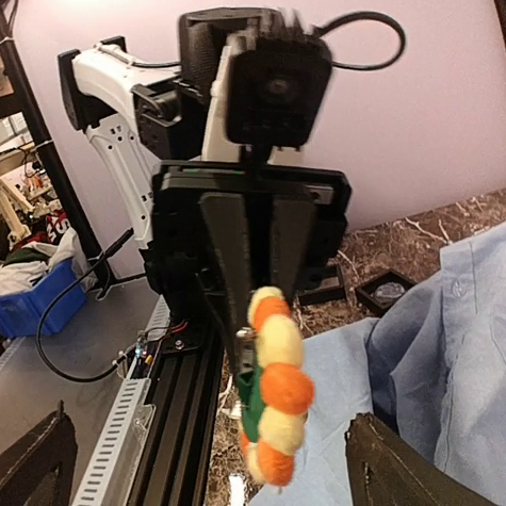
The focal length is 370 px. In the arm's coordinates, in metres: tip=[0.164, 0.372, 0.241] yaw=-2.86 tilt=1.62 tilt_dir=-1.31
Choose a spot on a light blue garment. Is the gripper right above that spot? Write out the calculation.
Light blue garment: pixel (463, 356)
Spot straight below the gripper: below the image
Offset right in the image: about 0.142 m
Offset up in the image: about 0.085 m
Image right, in the arm's axes = (cos(yaw), sin(yaw)) = (cos(-2.86), sin(-2.86)) = (-0.961, -0.278)
Image up, in the arm's axes = (-sin(yaw), cos(yaw)) = (0.278, -0.961)
Move = offset right * image right + offset up * image up = 0.142 * (-0.961, -0.278) + 0.085 * (0.278, -0.961) = (-0.113, -0.121) m
Target = tip + move = (0.164, 0.372) + (-0.113, -0.121) = (0.051, 0.251) m
Distance to move = sqrt((-0.113)^2 + (-0.121)^2) = 0.166 m
Lined up (within 0.02 m)? 0.166 >= 0.02, so no
